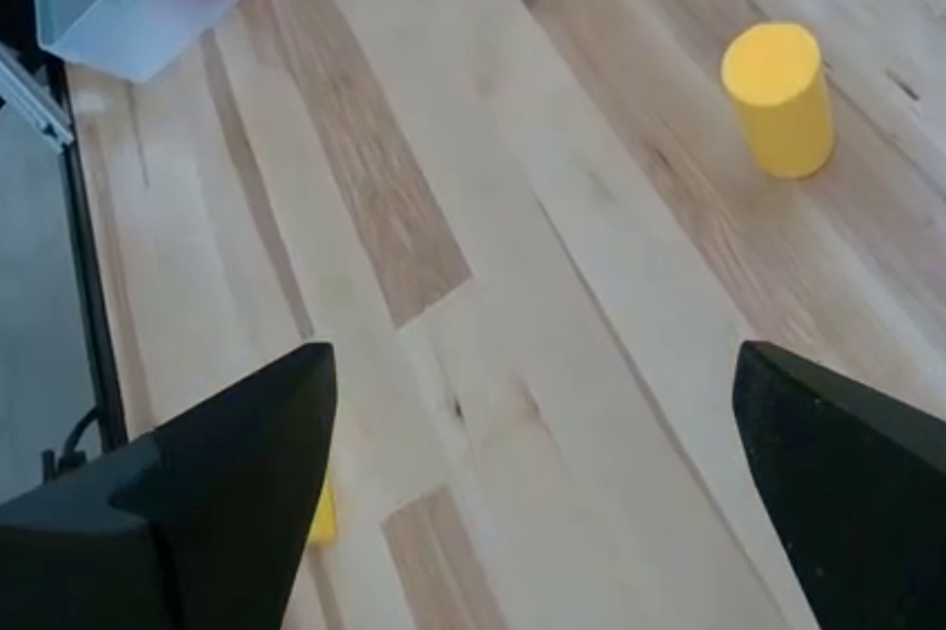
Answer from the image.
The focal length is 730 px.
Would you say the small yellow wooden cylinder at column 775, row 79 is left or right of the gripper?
right

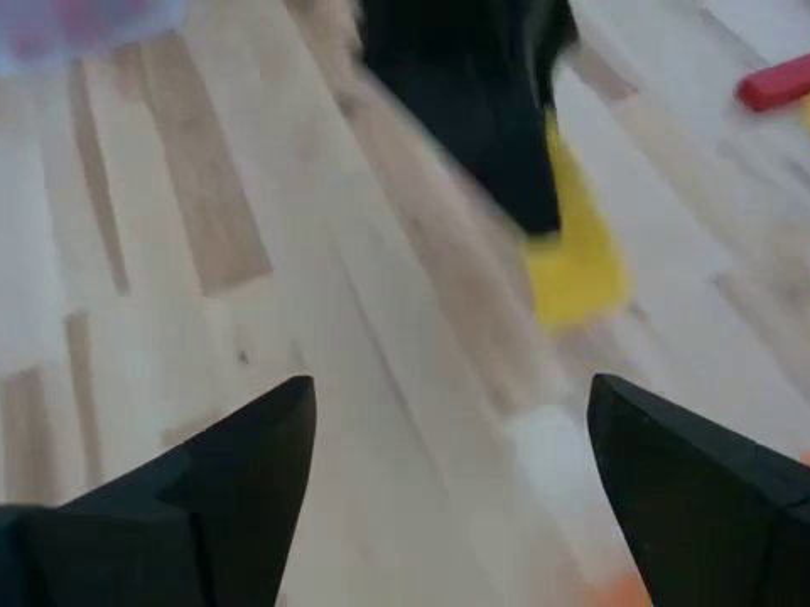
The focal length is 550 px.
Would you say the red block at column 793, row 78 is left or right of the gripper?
right

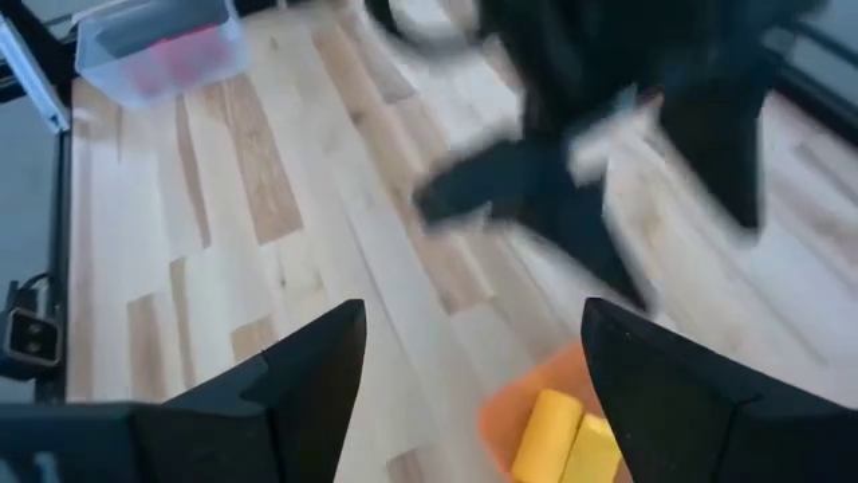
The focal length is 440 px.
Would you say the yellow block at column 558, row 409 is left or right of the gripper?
right

